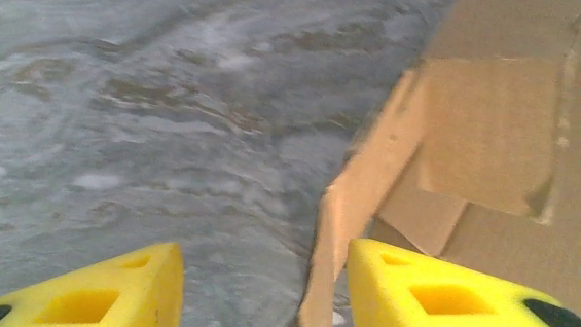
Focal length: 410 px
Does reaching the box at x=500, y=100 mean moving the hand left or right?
Right.

